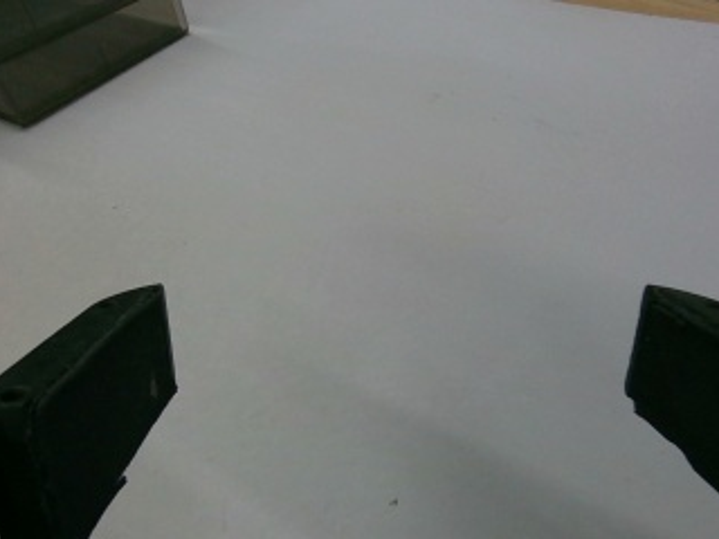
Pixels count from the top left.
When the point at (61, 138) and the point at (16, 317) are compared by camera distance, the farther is the point at (61, 138).
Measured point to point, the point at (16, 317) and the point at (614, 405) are 8.2 inches apart.
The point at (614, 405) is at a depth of 5.7 inches.
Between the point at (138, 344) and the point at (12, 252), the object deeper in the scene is the point at (12, 252).
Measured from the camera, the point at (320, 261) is 7.5 inches away.
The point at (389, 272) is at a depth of 7.3 inches.
